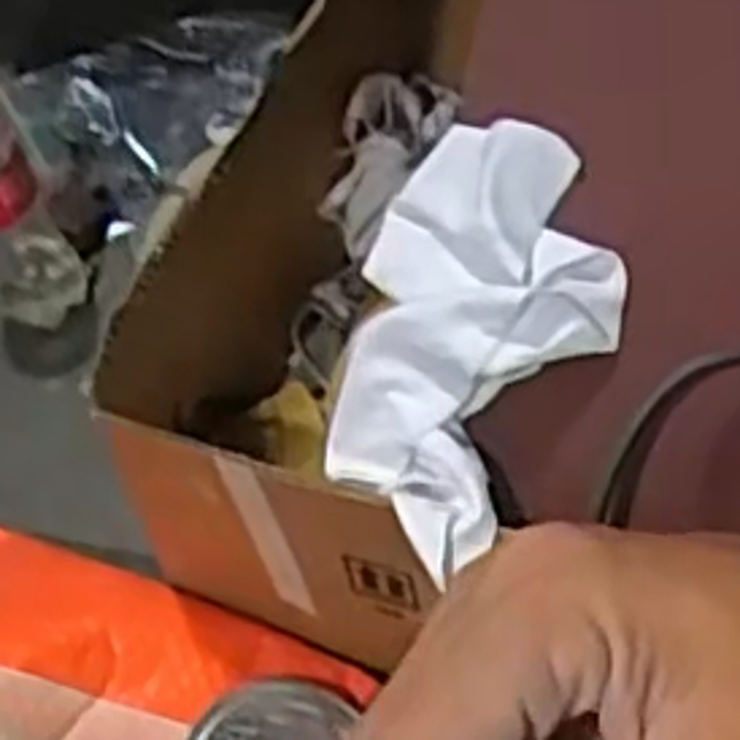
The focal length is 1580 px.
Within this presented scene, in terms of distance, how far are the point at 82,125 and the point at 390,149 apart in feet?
0.983

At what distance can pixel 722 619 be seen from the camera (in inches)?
10.02

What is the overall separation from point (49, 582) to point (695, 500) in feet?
1.118

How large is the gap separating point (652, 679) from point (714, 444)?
34.9cm

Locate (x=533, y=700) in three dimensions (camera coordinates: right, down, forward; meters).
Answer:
(0.026, 0.053, 0.248)

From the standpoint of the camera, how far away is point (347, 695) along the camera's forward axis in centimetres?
76.6

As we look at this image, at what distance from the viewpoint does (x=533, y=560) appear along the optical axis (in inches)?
10.24

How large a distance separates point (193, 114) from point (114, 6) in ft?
0.731

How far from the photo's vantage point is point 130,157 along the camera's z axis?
3.458ft

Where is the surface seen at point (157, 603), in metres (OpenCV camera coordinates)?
(-0.102, 0.114, 0.776)

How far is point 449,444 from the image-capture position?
0.641 metres

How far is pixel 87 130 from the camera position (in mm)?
1074

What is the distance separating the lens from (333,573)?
718 mm

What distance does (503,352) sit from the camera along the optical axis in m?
0.622

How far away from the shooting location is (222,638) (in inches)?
30.22

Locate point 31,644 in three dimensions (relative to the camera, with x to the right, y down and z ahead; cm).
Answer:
(-15.5, 12.7, 74.3)

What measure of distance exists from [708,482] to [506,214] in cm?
13.4
